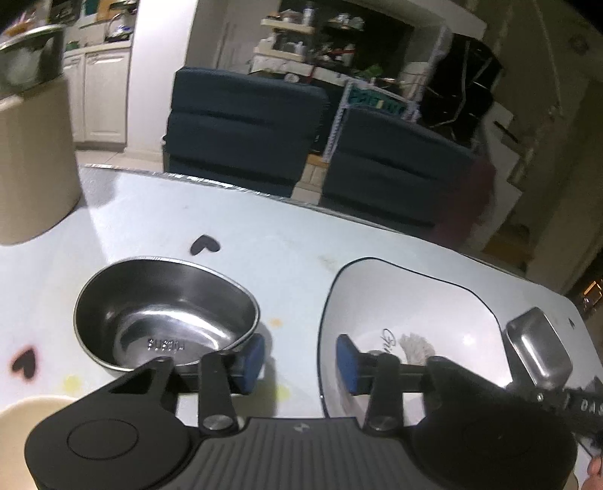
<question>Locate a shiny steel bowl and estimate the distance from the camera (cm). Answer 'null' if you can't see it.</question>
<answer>165,313, 19 cm</answer>
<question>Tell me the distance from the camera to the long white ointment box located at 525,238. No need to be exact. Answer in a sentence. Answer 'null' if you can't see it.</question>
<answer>null</answer>
